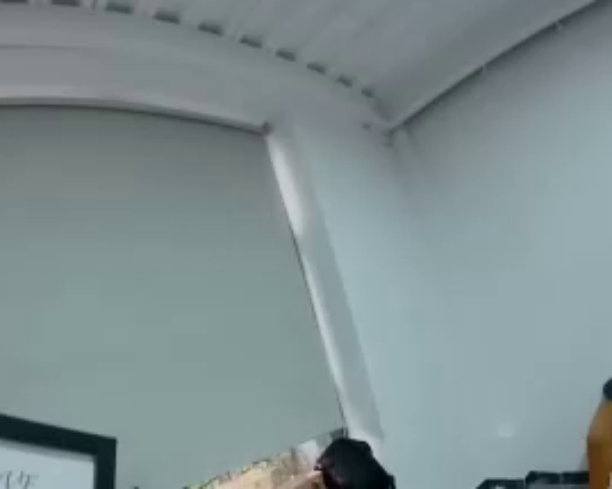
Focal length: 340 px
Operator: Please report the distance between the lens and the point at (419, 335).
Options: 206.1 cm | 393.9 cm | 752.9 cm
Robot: 206.1 cm
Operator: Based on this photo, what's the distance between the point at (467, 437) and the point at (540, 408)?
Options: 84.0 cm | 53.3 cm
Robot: 53.3 cm
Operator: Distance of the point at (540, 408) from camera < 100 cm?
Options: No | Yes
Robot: No
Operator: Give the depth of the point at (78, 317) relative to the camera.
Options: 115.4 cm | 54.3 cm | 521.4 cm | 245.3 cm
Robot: 115.4 cm
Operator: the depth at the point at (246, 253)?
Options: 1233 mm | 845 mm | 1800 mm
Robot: 1800 mm
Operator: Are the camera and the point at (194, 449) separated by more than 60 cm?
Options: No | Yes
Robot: Yes
